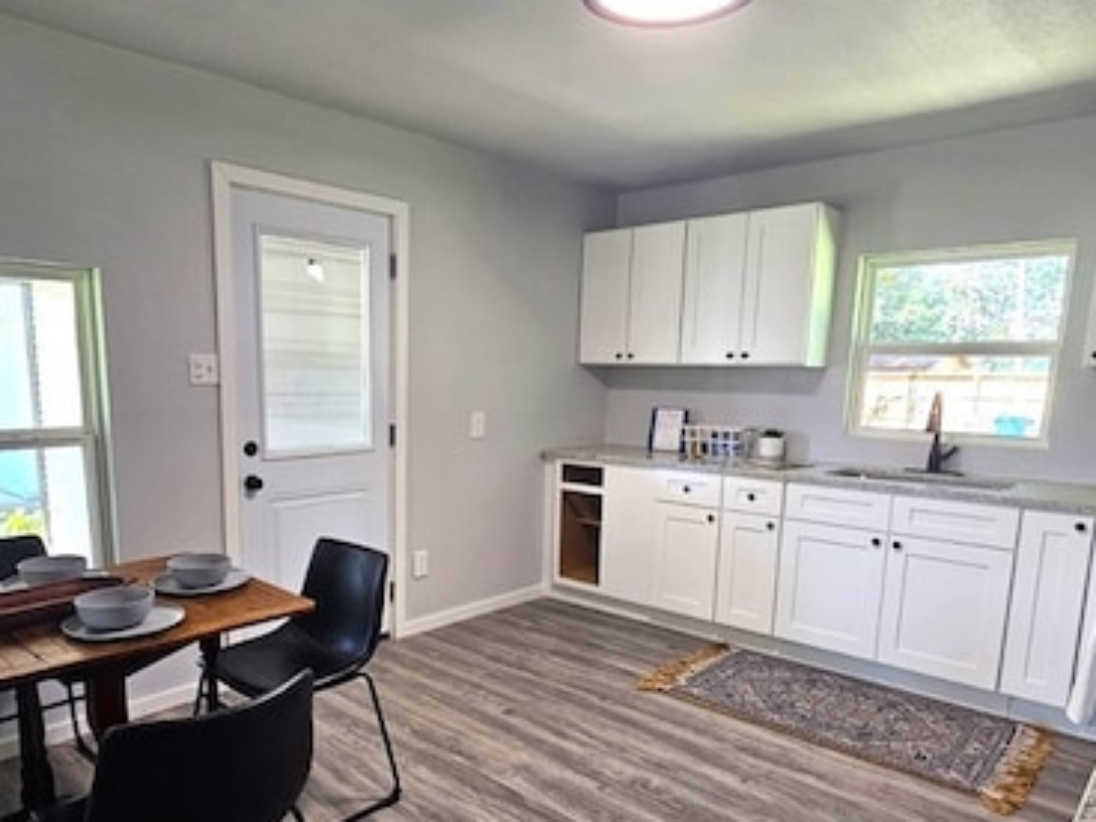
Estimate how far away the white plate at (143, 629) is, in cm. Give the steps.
Opposite edges: (62, 633), (185, 615)
Actual span: about 28.5 cm
Apparent span = sqrt((185 - 62)^2 + (633 - 615)^2) = 124 px
Focal length: about 770 px
Depth = focal length * actual span / apparent span = 770 * 28.5 / 124 = 177.0 cm
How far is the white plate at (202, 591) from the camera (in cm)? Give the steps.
Opposite edges: (153, 587), (253, 580)
Actual span: about 27.8 cm
Apparent span = sqrt((253 - 153)^2 + (587 - 580)^2) = 100 px
Depth = focal length * actual span / apparent span = 770 * 27.8 / 100 = 214.1 cm
